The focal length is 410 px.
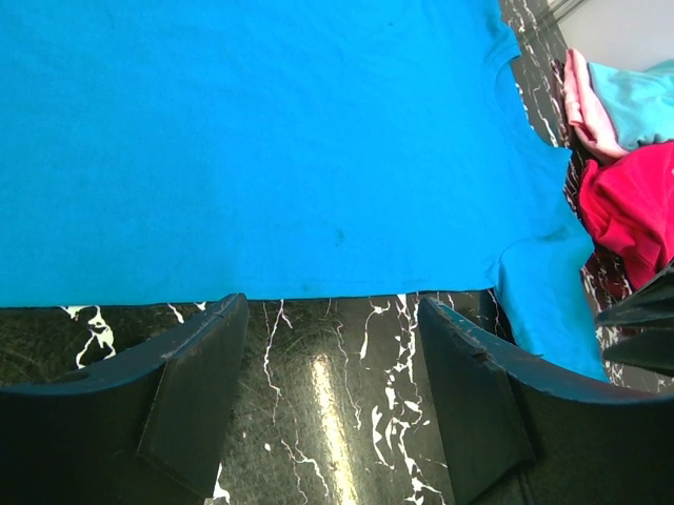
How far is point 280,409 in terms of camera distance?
0.23 meters

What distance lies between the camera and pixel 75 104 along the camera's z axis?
8.79 inches

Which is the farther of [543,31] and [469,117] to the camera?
[543,31]

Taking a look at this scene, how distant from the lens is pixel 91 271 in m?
0.20

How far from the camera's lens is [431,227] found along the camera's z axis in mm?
354

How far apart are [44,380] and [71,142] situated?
0.399ft

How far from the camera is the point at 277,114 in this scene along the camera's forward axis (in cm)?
30.0

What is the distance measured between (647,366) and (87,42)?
1.744ft

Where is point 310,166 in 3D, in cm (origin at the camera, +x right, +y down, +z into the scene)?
(-2.1, -6.6, 30.1)

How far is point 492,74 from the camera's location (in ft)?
1.67

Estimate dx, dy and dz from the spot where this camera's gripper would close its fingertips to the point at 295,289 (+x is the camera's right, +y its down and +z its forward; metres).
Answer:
(-0.026, 0.002, 0.113)

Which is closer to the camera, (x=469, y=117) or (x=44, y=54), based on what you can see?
(x=44, y=54)

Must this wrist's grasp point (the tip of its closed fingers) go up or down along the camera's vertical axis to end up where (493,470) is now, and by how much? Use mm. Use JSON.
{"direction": "down", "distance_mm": 24}

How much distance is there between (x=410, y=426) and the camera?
27.9 centimetres

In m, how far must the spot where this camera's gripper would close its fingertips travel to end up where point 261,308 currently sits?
0.11

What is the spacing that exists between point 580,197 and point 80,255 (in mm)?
568

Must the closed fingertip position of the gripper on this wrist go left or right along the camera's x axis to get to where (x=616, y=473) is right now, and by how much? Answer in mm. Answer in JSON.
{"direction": "right", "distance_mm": 37}

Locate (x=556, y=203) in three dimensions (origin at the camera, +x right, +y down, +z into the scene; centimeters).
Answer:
(25.4, -6.2, 47.4)

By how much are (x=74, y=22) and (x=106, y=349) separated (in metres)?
0.19

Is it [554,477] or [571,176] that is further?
[571,176]

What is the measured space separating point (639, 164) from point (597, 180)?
8.3cm

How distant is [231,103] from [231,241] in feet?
0.33

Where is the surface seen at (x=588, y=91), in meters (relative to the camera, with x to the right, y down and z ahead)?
(0.401, -0.266, 0.652)

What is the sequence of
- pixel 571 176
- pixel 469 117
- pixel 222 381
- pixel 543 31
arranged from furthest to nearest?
pixel 543 31
pixel 571 176
pixel 469 117
pixel 222 381

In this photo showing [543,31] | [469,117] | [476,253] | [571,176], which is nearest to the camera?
[476,253]

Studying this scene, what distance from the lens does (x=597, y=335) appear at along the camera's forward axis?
18.14 inches

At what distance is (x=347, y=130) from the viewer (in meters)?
0.34
